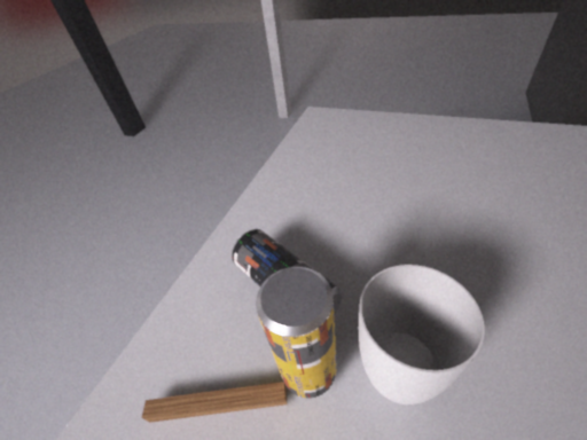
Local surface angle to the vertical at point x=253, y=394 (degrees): 90 degrees
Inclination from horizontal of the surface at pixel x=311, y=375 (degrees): 90 degrees
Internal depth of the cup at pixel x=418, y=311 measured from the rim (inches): 4 inches
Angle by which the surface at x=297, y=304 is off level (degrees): 0 degrees
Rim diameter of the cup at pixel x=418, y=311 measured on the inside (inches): 3 inches
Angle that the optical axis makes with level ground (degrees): 44 degrees
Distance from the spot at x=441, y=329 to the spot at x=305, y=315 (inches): 6 inches
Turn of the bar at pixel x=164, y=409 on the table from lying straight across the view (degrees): 5 degrees
